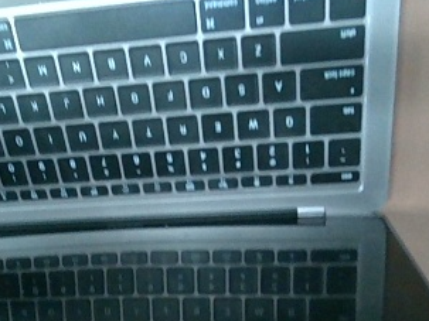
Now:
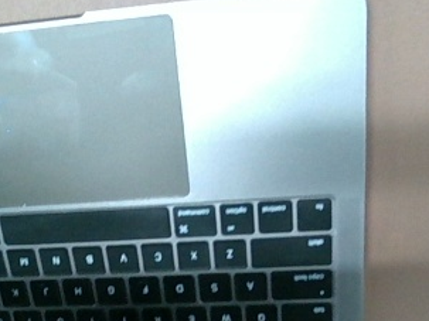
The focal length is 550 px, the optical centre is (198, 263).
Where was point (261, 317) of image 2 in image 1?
[289, 121]
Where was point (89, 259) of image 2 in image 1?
[111, 64]
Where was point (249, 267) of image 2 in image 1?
[278, 65]
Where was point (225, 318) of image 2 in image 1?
[252, 124]
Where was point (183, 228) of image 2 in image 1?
[209, 22]
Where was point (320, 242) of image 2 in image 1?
[353, 33]
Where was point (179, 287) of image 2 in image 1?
[205, 92]
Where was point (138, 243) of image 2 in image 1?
[162, 43]
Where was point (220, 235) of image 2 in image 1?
[248, 29]
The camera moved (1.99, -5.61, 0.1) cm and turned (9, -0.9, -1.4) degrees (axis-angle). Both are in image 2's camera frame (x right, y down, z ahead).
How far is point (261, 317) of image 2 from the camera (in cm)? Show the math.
Match in image 1: (289, 121)
Lens distortion: small
With the camera's turn undone = (289, 121) rotated by (-9, 0.9, 1.4) degrees = (298, 212)
Parallax in y = 212 − 317 = -105 px
Pixels from centre = 212 − 263 = -51 px
Depth = (focal length × move down − pixels from centre × move ahead) ÷ parallax = (550 × (-5.61) − (-51) × 0.1) ÷ (-105) = (-3085.5 − (-5.1)) ÷ (-105) = -3080.4 ÷ (-105) = 29.3 cm
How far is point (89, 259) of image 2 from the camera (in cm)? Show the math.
Match in image 1: (111, 64)
Lens distortion: small
With the camera's turn undone = (111, 64) rotated by (-9, 0.9, 1.4) degrees = (127, 156)
Parallax in y = 156 − 259 = -103 px
Pixels from centre = 156 − 263 = -107 px
Depth = (focal length × move down − pixels from centre × move ahead) ÷ parallax = (550 × (-5.61) − (-107) × 0.1) ÷ (-103) = (-3085.5 − (-10.7)) ÷ (-103) = -3074.8 ÷ (-103) = 29.9 cm
